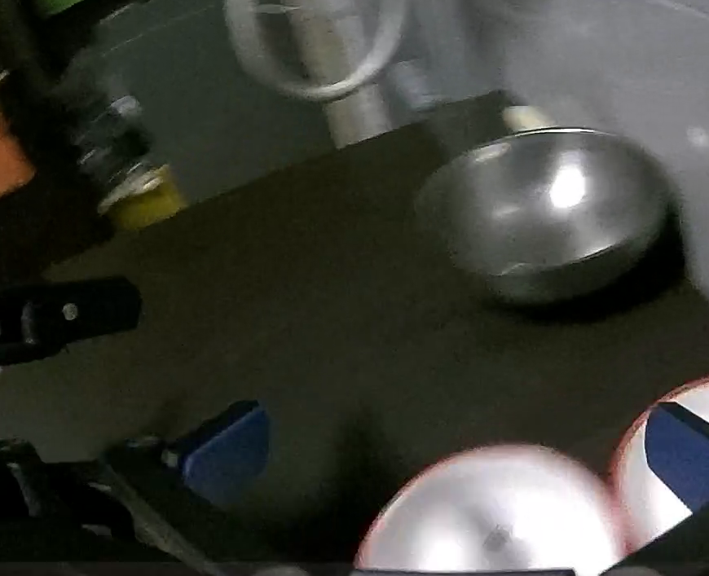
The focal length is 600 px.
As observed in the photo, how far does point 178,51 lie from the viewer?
3.260 feet

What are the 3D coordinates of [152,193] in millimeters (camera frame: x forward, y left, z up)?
(1586, 560, 250)

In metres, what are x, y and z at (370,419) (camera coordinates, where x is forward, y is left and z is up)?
(0.277, -0.006, -0.061)

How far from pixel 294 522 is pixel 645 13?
26.9 cm

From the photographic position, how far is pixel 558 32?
1.060ft

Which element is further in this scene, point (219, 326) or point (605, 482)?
point (219, 326)

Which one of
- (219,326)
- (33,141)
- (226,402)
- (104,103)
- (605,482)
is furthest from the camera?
(104,103)

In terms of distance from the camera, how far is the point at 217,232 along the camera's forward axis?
45.8 cm

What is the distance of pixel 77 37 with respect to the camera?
1.623 m

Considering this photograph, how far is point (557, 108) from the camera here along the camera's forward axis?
14.76 inches

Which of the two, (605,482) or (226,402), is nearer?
(605,482)

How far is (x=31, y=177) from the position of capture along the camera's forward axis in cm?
146.6

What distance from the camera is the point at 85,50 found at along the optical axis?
1.575 metres

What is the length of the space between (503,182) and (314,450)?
0.559 ft

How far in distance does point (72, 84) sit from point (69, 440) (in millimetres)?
1517

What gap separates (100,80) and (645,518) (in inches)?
69.09

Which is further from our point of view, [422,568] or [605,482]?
[605,482]

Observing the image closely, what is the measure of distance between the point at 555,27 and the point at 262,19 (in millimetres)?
778

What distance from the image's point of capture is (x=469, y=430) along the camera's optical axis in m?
0.253

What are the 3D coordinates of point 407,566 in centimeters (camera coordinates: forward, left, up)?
(18.8, -1.5, -9.4)

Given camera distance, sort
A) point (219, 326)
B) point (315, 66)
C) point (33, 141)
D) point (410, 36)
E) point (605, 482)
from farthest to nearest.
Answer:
point (33, 141) → point (315, 66) → point (410, 36) → point (219, 326) → point (605, 482)

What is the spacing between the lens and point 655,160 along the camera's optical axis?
265 millimetres

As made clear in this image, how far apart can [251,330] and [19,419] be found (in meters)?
0.191
